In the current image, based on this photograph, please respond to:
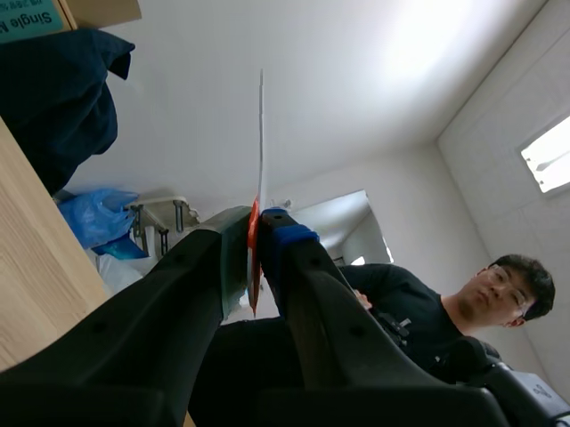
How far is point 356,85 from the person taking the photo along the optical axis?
162.2 cm

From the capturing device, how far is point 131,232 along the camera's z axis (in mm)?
2047

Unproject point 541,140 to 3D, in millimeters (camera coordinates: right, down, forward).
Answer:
(1168, -329, 1598)

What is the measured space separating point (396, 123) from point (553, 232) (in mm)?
996

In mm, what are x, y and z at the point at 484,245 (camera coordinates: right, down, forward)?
(1307, 232, 2336)

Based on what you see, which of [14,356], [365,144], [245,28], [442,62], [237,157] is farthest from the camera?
[365,144]

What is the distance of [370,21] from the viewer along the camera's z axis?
1275 millimetres

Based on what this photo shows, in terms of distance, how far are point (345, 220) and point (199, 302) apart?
2.891 metres

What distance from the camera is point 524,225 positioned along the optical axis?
1.907m

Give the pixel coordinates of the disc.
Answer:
(263, 133)

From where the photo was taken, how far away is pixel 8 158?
43.9 cm

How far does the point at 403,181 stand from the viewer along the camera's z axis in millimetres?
2497

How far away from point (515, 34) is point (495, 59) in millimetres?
153

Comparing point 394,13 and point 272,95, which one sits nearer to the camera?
point 394,13

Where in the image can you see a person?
(427,303)

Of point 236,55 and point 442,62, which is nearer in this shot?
point 236,55

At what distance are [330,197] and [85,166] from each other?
1.543 metres

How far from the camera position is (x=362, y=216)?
2875 millimetres

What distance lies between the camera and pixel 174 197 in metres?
2.096
